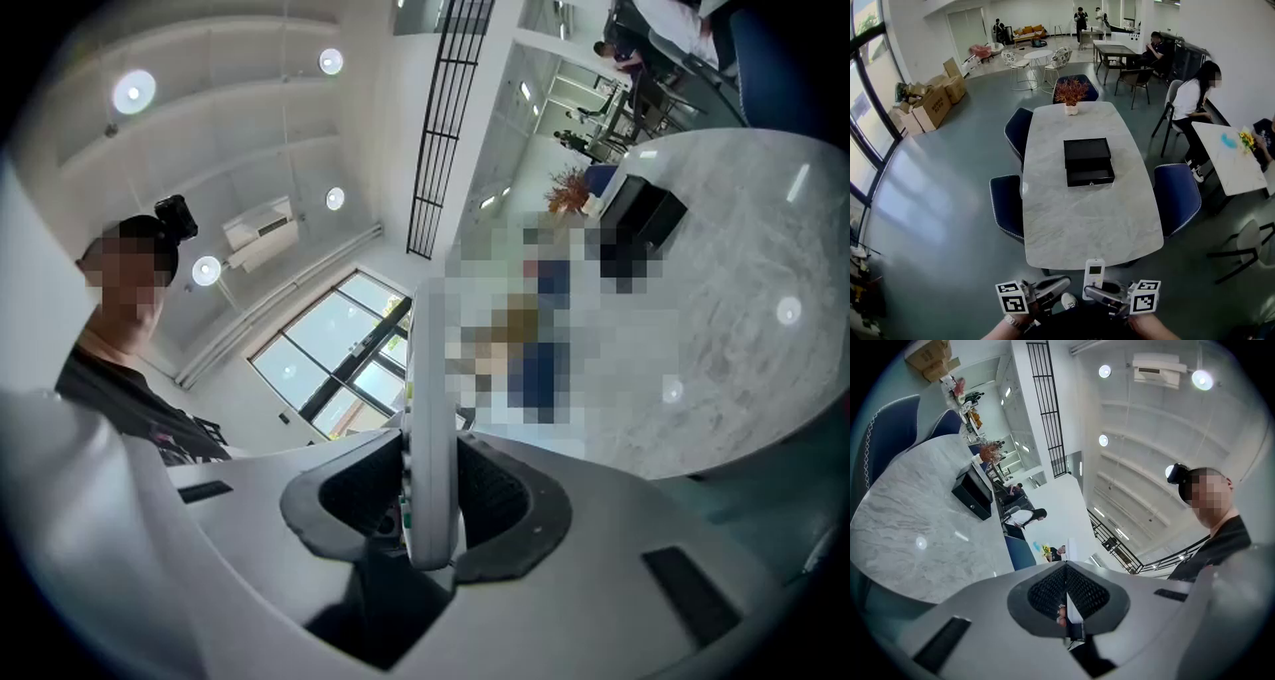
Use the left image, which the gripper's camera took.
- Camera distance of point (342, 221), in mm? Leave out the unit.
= 4682
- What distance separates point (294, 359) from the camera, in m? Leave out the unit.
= 3.492
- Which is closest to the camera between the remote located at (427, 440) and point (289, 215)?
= remote located at (427, 440)
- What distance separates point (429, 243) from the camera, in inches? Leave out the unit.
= 188.7
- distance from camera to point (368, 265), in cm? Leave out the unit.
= 475.5
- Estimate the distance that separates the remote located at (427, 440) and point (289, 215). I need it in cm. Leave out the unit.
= 479.9
